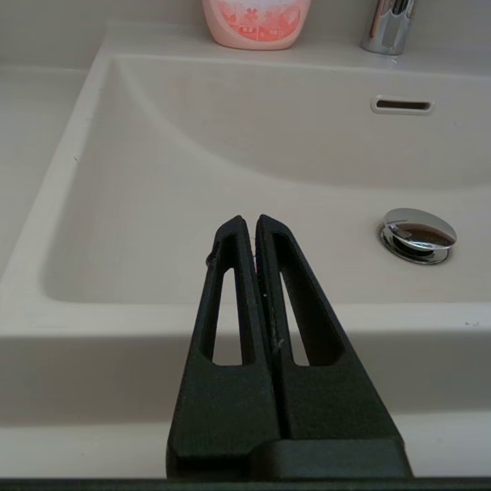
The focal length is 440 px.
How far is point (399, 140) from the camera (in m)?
0.455
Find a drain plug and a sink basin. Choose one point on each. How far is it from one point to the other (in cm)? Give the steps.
Drain plug: at (416, 234), depth: about 40.0 cm
Sink basin: at (215, 135), depth: about 43.6 cm
Difference across the image: about 20.7 cm
Depth difference = 43.6 - 40.0 = 3.6 cm
Distance = sqrt(difference across the image^2 + depth difference^2) = sqrt(20.7^2 + 3.6^2) = 21.0 cm
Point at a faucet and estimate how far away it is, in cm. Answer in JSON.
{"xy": [389, 26], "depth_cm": 45.7}
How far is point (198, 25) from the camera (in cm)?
49.5
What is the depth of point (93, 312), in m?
0.149
